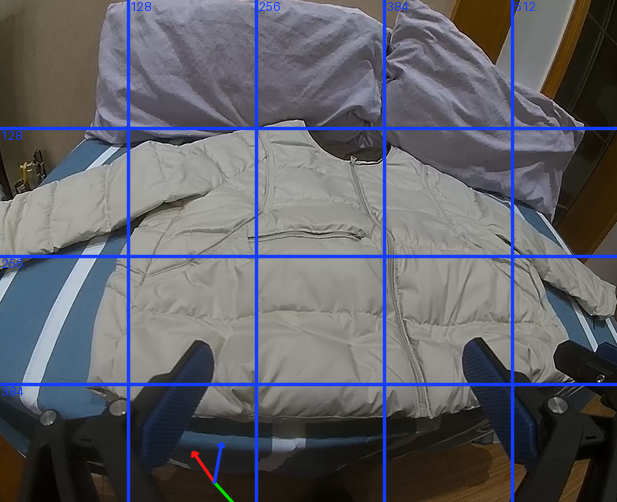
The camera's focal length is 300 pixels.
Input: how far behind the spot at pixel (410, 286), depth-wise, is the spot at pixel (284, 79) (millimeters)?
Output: 192
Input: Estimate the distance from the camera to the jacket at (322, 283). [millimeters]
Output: 268
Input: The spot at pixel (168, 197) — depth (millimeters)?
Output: 337
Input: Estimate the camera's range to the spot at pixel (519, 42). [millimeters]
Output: 500
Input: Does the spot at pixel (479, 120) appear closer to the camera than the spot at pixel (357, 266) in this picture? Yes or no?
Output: No.
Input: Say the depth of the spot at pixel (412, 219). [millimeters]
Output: 397
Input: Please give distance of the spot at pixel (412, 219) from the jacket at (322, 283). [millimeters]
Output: 198
